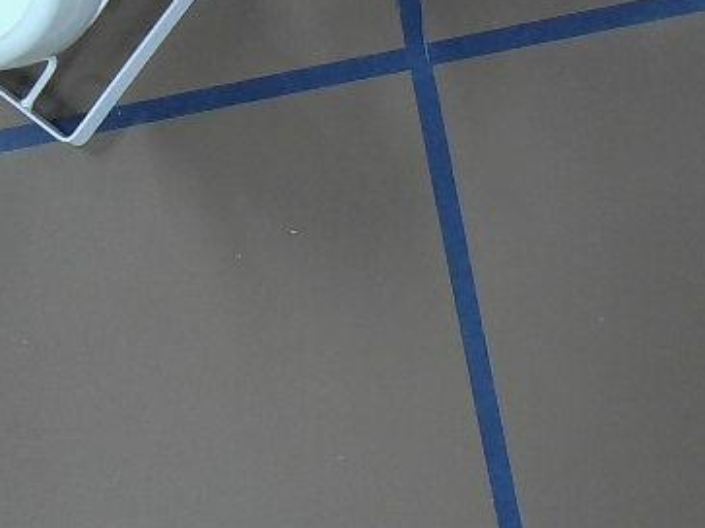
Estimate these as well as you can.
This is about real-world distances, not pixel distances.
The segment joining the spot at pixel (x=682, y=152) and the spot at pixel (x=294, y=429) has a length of 20.3 cm.
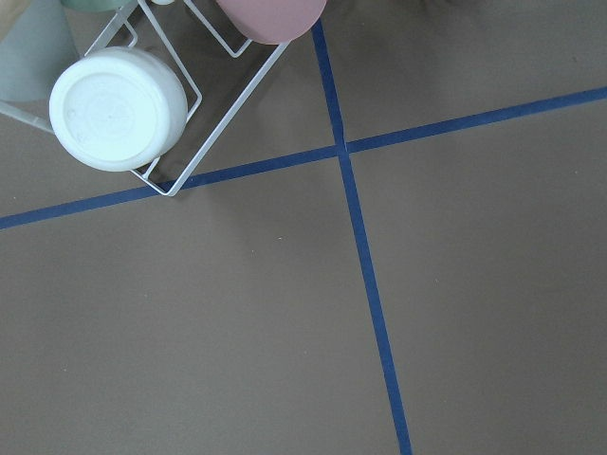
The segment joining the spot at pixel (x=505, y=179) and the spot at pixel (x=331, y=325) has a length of 19.0 cm.
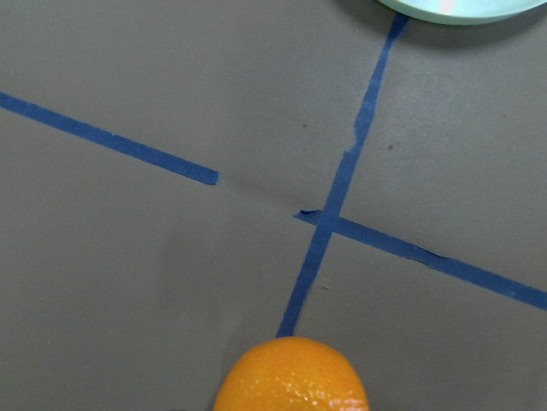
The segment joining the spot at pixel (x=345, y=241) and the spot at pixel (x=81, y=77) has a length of 20.3 cm.
